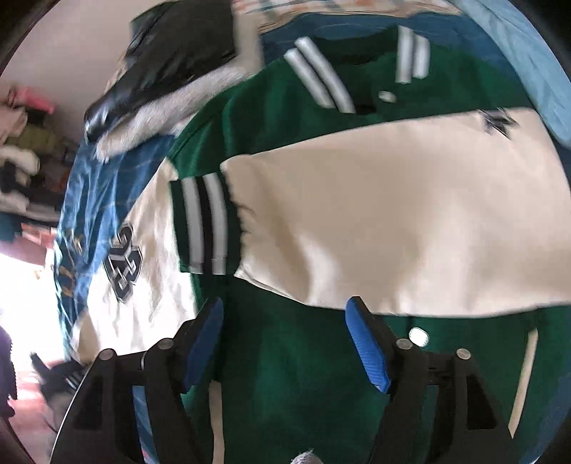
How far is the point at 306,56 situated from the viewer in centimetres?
17.8

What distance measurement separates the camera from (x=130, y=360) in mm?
62

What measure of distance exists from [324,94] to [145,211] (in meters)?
0.237

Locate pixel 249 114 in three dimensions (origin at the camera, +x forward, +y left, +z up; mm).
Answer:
(195, 37, 131)

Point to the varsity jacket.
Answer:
(321, 374)

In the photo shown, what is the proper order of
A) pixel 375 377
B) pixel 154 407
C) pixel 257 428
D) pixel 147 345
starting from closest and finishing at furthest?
pixel 154 407 → pixel 375 377 → pixel 257 428 → pixel 147 345

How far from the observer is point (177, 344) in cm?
7.0

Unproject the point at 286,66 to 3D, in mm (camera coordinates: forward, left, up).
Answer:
(187, -2, 196)

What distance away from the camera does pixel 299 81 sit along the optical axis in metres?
0.190

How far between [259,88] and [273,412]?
0.953 feet

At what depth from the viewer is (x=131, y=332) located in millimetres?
195

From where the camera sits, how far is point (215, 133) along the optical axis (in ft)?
0.647

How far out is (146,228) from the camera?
209 mm

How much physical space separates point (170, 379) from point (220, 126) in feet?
0.732

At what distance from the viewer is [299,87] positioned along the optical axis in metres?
0.192

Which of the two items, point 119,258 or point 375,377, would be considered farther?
point 119,258

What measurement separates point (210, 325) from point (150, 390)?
4.6 cm

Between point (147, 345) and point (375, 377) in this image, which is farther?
point (147, 345)
